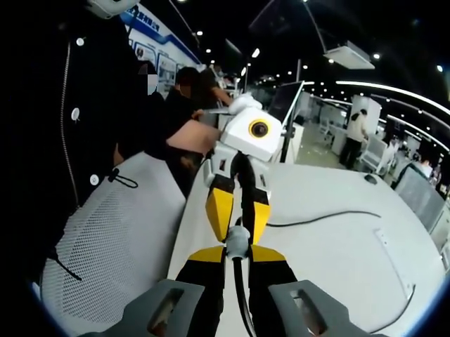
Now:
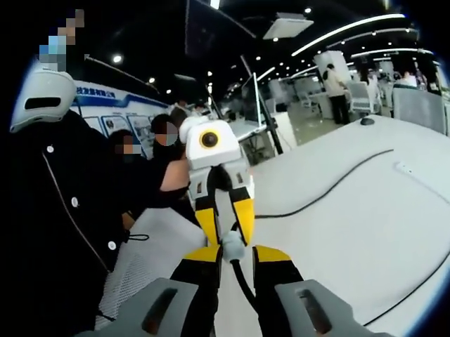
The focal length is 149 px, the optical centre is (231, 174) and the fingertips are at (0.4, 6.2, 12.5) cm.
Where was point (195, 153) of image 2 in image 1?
[237, 131]
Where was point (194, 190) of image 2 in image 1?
[216, 164]
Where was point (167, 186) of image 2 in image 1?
[176, 142]
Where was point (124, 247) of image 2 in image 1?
[102, 183]
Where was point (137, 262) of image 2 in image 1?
[109, 204]
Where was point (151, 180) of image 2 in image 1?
[162, 127]
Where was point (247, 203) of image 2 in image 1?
[264, 209]
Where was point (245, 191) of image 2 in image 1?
[265, 196]
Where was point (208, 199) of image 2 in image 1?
[228, 182]
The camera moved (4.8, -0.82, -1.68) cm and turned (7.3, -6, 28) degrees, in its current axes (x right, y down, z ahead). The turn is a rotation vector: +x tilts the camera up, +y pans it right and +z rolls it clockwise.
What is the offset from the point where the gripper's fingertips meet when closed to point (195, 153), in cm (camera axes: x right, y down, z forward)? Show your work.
Match in image 1: (237, 131)
Lens distortion: small
Corrected for the turn = (237, 131) rotated by (-7.3, 6, -28) degrees = (236, 149)
Disparity in x = 236 − 195 = 41 px
Pixels from centre = 236 − 231 = 5 px
Depth = (focal length × move right − pixels from centre × move ahead) / disparity = (149 × 4.8 − 5 × (-1.68)) / 41 = (715.2 − (-8.4)) / 41 = 723.6 / 41 = 17.6 cm
Right of the camera = (x − centre x) × depth / focal length = (195 − 231) × 17.6 / 149 = -4.3 cm
Down from the camera = (y − centre y) × depth / focal length = (153 − 174) × 17.6 / 149 = -2.5 cm
From the fingertips = (right, down, depth) − fingertips = (-4.3, -2.5, 17.6) − (0.4, 6.2, 12.5) = (-4.7, -8.7, 5.1) cm
Between the fingers? no
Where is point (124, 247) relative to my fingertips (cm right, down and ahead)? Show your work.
Match in image 1: (102, 183)
Lens distortion: too large to triangulate
Estimated depth ≈ 21.2 cm
Right of the camera ≈ -21.2 cm
Down from the camera ≈ 14.5 cm
From the fingertips = (right, down, depth) − fingertips = (-21.2, 14.5, 21.2) − (0.4, 6.2, 12.5) = (-21.6, 8.3, 8.7) cm
Between the fingers? no
